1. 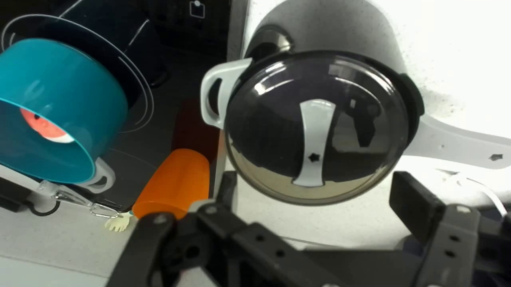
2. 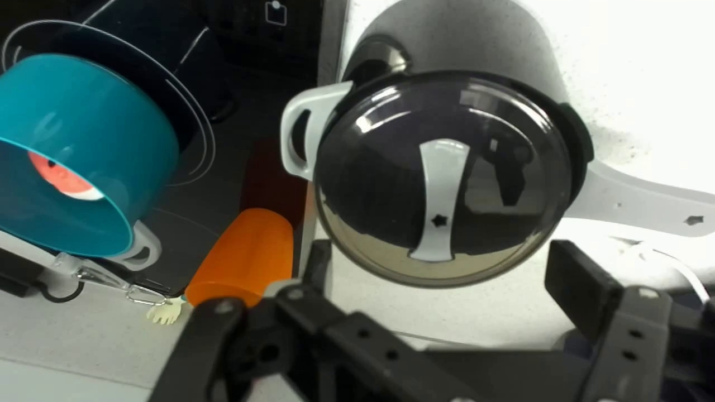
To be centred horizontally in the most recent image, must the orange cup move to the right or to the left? right
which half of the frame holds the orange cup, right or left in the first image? left
